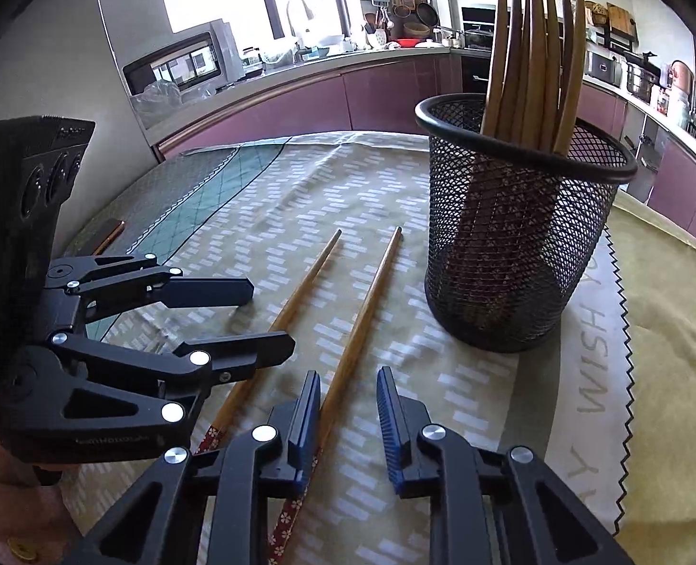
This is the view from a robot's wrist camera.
Between the surface at x=218, y=424 and the surface at x=427, y=517, the one that comes first in depth is the surface at x=427, y=517.
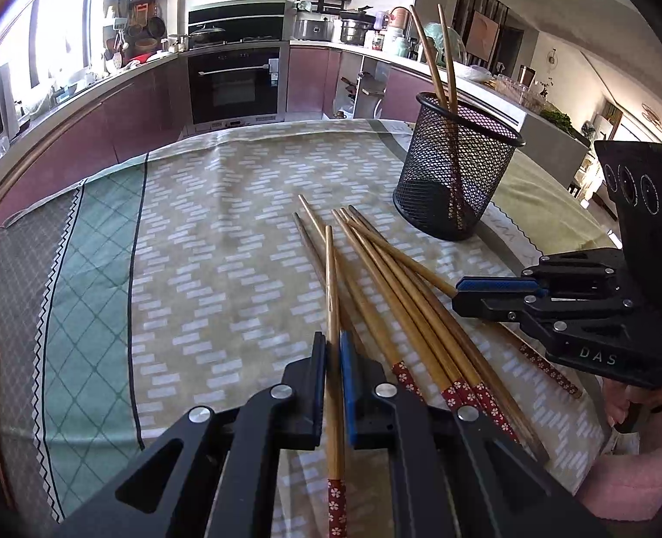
Between the surface at x=458, y=270 and the surface at x=232, y=59, the one that comes first in depth is the surface at x=458, y=270.
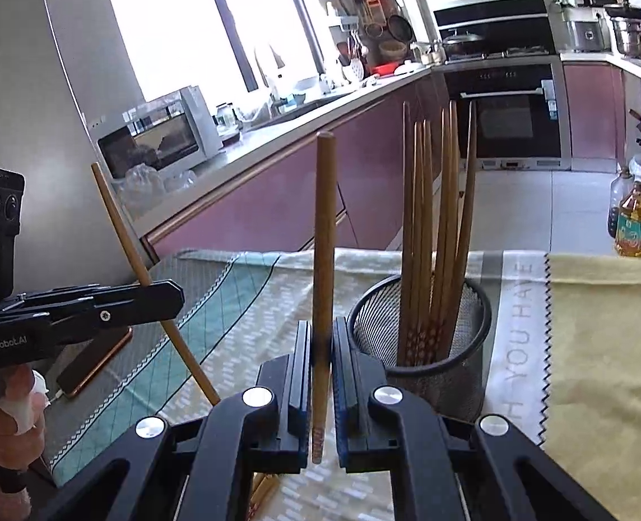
Between the surface at x=567, y=252 and the surface at x=347, y=314, the one that comes first in depth is the surface at x=347, y=314.
